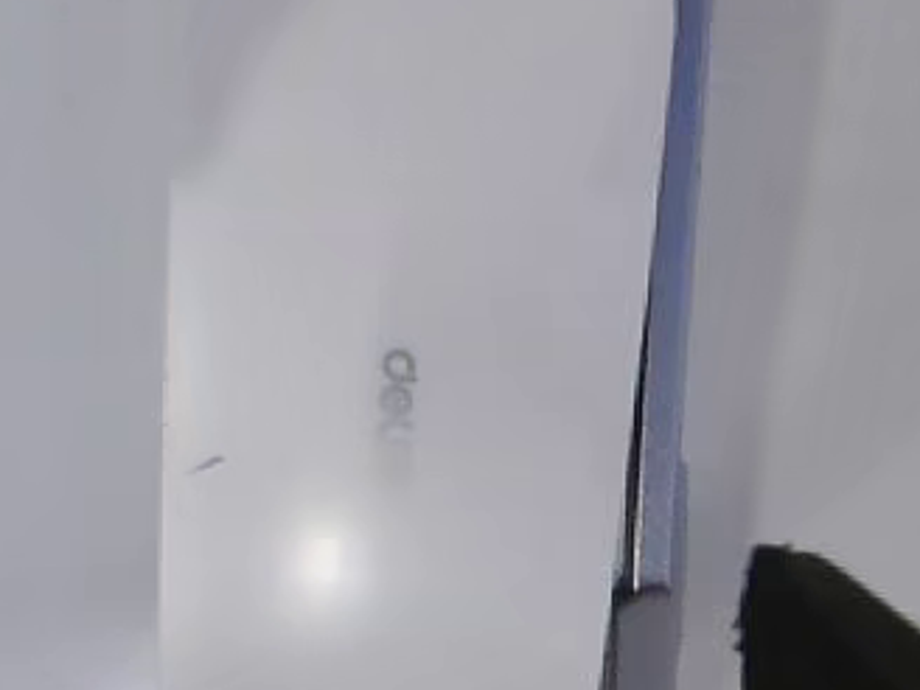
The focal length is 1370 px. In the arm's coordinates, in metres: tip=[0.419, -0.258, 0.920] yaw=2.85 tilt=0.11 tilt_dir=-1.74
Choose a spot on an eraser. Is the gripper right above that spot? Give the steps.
Eraser: at (396, 335)
Where the gripper would land: (344, 406)
Gap right in the picture ≈ 0.007 m
Gap up in the picture ≈ 0.009 m
Picture right, in the arm's axes = (cos(yaw), sin(yaw)) = (cos(2.85), sin(2.85)) = (-0.958, 0.287)
Picture up, in the arm's axes = (-sin(yaw), cos(yaw)) = (-0.287, -0.958)
Move = gap right × picture right + gap up × picture up = 0.007 × (-0.958, 0.287) + 0.009 × (-0.287, -0.958) = (-0.009, -0.007) m
Target = tip + move = (0.419, -0.258) + (-0.009, -0.007) = (0.410, -0.265) m
Distance to move = √((-0.009)² + (-0.007)²) = 0.011 m
Lined up (within 0.02 m)? 0.011 < 0.02, so yes
